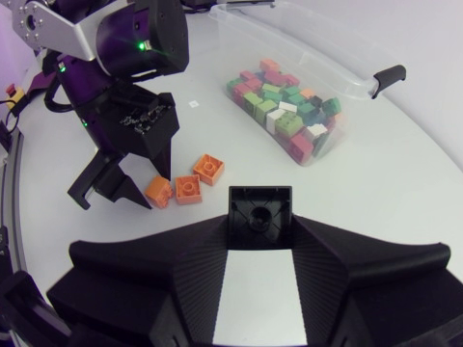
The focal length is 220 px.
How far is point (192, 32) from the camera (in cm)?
61.4
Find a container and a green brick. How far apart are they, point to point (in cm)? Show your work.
Container: pixel (292, 54), depth ≈ 21.2 cm
Green brick: pixel (289, 124), depth ≈ 30.7 cm
Gap across the image ≈ 6.2 cm
Depth gap = 30.7 - 21.2 = 9.5 cm
Total distance = sqrt(gap across the image^2 + depth gap^2) = sqrt(6.2^2 + 9.5^2) = 11.3 cm
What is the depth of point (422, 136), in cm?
45.6
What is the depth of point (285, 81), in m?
0.26
